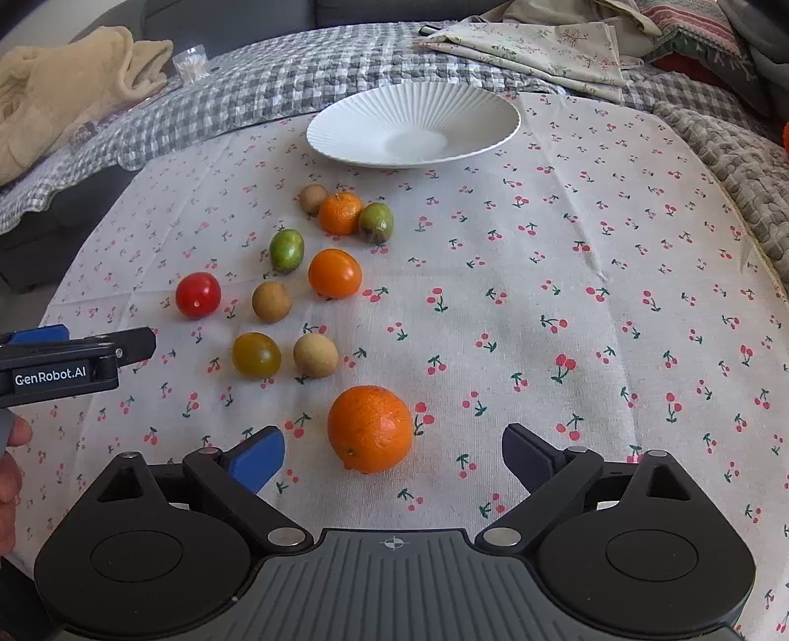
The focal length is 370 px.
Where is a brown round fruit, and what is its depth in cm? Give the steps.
Pixel: (271, 302)
Opposite edges: (254, 313), (287, 291)
Apparent size = √((287 - 254)² + (313 - 291)²) = 40 px
Physical size ≈ 2.7 cm
Depth = focal length · physical size / apparent size = 370 · 2.7 / 40 = 25.0 cm
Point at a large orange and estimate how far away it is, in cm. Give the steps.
Pixel: (370, 428)
Opposite edges: (370, 385), (370, 473)
Apparent size = 473 - 385 = 88 px
Physical size ≈ 4.3 cm
Depth = focal length · physical size / apparent size = 370 · 4.3 / 88 = 18.1 cm
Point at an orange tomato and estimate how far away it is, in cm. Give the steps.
Pixel: (334, 272)
Opposite edges: (307, 273), (362, 273)
Apparent size = 362 - 307 = 55 px
Physical size ≈ 3.8 cm
Depth = focal length · physical size / apparent size = 370 · 3.8 / 55 = 25.6 cm
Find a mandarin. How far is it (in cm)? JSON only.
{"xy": [340, 211], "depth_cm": 27.2}
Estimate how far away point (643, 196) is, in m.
0.276
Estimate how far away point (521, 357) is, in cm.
21.2
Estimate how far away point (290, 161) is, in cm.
37.0
